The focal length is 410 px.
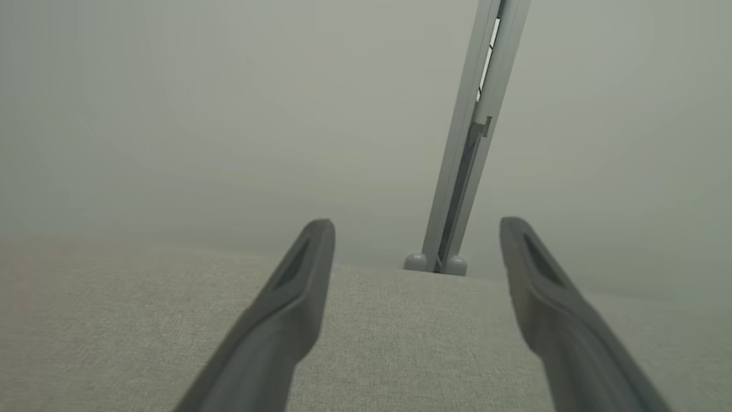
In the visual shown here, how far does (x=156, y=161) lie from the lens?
68.5 cm

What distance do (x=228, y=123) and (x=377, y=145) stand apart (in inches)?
8.94

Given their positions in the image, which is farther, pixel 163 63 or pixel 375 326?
pixel 163 63

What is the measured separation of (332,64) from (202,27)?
18.4 cm

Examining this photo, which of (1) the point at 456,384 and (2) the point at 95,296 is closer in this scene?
(1) the point at 456,384

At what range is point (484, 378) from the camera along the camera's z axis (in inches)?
11.58

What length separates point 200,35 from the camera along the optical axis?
0.61 meters

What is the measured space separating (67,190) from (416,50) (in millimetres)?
591

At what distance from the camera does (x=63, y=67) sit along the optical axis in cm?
63.4

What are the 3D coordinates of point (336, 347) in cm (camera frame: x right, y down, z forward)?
(-2.1, 10.5, 31.3)

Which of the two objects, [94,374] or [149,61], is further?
[149,61]

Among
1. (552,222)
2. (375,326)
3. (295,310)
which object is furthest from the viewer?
(552,222)

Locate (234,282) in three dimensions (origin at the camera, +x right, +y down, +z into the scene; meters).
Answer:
(-0.114, 0.068, 0.385)

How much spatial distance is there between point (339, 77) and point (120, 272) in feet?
1.27

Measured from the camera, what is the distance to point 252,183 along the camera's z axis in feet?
2.28

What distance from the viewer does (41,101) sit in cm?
65.6

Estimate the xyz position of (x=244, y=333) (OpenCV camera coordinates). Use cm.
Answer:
(-2.1, 2.2, 7.6)

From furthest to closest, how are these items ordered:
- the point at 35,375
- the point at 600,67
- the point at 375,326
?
the point at 600,67
the point at 375,326
the point at 35,375

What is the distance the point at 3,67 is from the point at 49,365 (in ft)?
1.86

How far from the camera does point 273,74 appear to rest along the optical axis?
628 millimetres

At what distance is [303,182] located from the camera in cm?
69.1

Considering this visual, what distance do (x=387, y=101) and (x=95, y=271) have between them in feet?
1.40

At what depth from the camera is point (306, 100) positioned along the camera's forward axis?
641 mm
